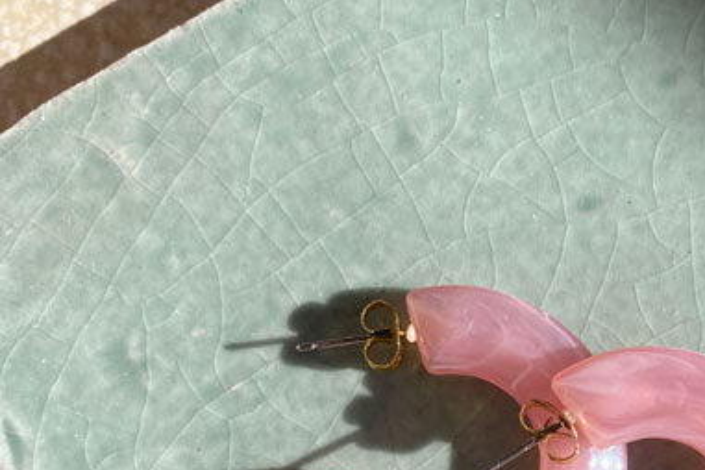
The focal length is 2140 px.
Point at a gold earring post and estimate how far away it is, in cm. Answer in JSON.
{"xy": [371, 337], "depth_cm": 19.5}
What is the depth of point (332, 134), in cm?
19.9
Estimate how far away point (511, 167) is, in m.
0.199
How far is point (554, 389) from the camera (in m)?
0.188
